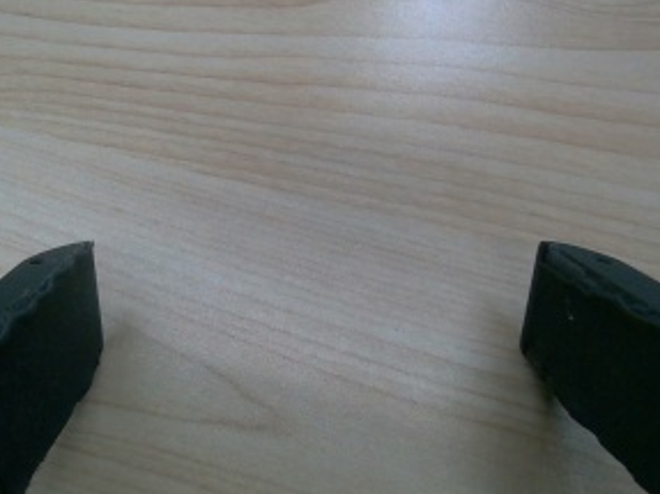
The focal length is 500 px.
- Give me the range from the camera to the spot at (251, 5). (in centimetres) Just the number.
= 14.5
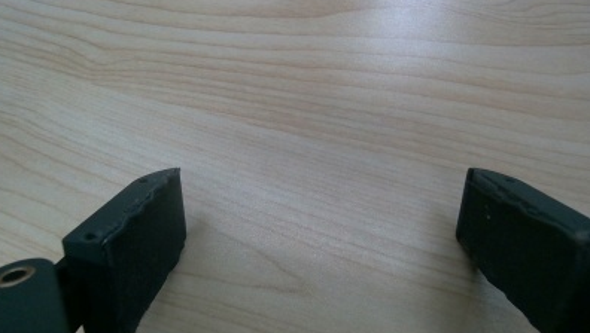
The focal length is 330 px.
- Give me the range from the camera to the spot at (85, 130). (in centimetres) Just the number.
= 11.8
